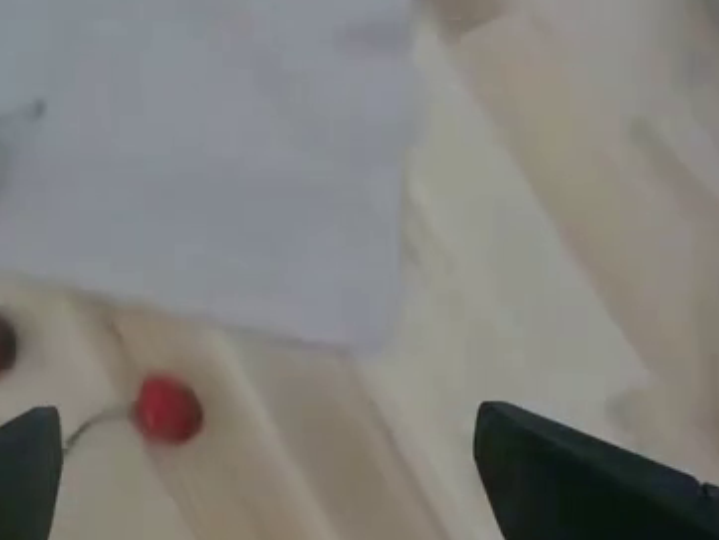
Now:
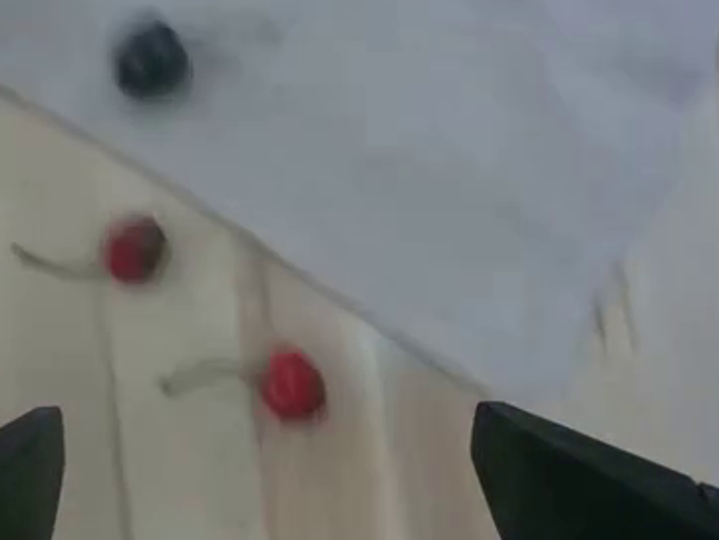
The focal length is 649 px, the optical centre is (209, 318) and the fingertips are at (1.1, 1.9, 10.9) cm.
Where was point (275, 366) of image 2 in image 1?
[145, 397]
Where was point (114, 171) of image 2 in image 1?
out of view
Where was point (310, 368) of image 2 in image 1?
[179, 388]
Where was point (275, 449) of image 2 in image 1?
[176, 473]
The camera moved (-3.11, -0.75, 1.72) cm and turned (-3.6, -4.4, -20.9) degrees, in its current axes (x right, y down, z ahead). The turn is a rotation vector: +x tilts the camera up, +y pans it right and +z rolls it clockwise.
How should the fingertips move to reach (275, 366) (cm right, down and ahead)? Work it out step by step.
Match in image 1: (145, 397)
Lens distortion: small
Without the rotation = (145, 397) rotated by (3.6, 4.4, 20.9) degrees = (178, 338)
Parallax in x = 178 - 275 = -97 px
Pixels from centre = 178 - 209 = -31 px
Depth = (focal length × move right - pixels from centre × move ahead) / parallax = (649 × (-3.11) - (-31) × 1.72) / (-97) = (-2018.39 - (-53.32)) / (-97) = -1965.07 / (-97) = 20.3 cm
Right of the camera = (x - centre x) × depth / focal length = (275 - 209) × 20.3 / 649 = 2.1 cm
Down from the camera = (y - centre y) × depth / focal length = (366 - 318) × 20.3 / 649 = 1.5 cm
Offset = (right, down, depth) - fingertips = (2.1, 1.5, 20.3) - (1.1, 1.9, 10.9) = (1.0, -0.4, 9.4) cm
Between the fingers? no
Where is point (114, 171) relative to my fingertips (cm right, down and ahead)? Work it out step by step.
Match in image 1: out of view, so can't triangulate
Depth by eye ≈ 21.8 cm
Right of the camera = (x - centre x) × depth / focal length = (114 - 209) × 21.8 / 649 = -3.2 cm
Down from the camera = (y - centre y) × depth / focal length = (171 - 318) × 21.8 / 649 = -4.9 cm
Offset = (right, down, depth) - fingertips = (-3.2, -4.9, 21.8) - (1.1, 1.9, 10.9) = (-4.3, -6.8, 10.9) cm
Between the fingers? no
